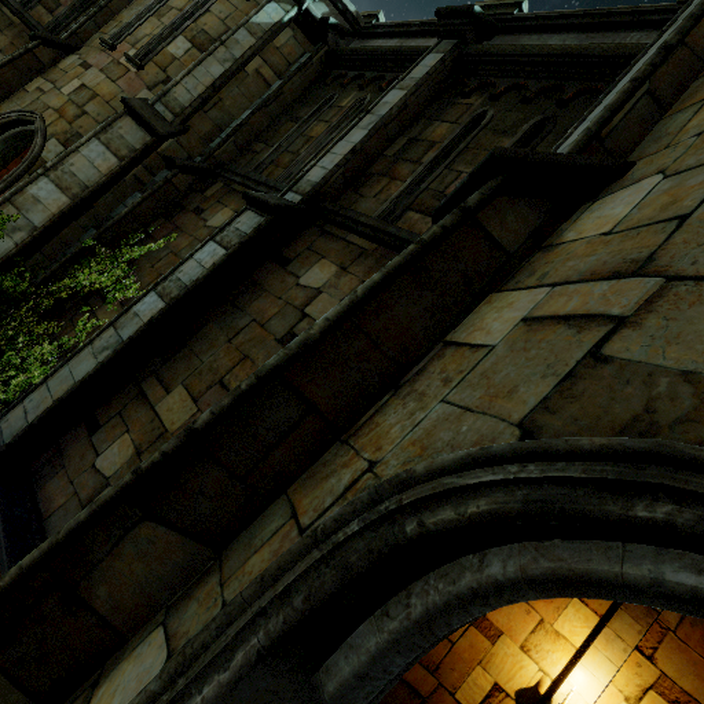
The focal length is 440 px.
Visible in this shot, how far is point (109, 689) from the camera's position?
6.76ft

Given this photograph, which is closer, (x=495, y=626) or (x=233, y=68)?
(x=495, y=626)

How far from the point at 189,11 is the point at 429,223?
807cm

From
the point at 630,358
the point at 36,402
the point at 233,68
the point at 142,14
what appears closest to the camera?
the point at 630,358

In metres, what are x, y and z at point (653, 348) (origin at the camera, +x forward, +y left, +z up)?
(1.56, -1.00, 0.01)

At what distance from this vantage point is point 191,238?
780 cm

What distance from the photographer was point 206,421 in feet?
7.70

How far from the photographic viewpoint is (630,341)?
5.40ft

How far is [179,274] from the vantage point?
621cm

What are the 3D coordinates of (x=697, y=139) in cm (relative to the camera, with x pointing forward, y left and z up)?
(256, -189, 118)

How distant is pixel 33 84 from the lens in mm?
9223

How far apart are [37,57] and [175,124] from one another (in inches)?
163

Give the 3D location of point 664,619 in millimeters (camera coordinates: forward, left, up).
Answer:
(7745, -5059, -4351)

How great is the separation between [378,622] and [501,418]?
873 mm

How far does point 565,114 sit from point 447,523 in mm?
6349

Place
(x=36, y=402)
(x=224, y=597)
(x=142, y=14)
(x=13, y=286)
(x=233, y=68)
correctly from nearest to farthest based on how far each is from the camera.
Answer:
(x=224, y=597) → (x=36, y=402) → (x=13, y=286) → (x=233, y=68) → (x=142, y=14)

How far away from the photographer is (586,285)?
6.92ft

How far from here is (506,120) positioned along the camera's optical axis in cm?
640

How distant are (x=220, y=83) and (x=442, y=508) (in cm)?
994

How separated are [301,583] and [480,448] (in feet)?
2.75

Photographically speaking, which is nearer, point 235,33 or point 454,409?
point 454,409

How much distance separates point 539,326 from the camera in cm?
209

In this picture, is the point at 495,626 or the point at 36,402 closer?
the point at 36,402
